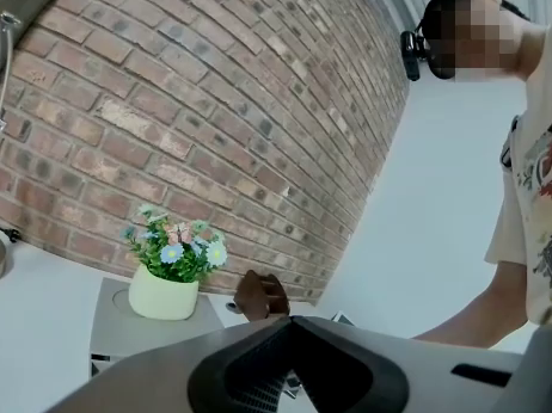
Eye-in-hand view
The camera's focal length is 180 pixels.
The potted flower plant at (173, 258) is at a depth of 23.6 centimeters.
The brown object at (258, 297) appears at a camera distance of 49.3 centimeters.
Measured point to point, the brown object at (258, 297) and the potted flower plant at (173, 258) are 31.0 centimeters apart.
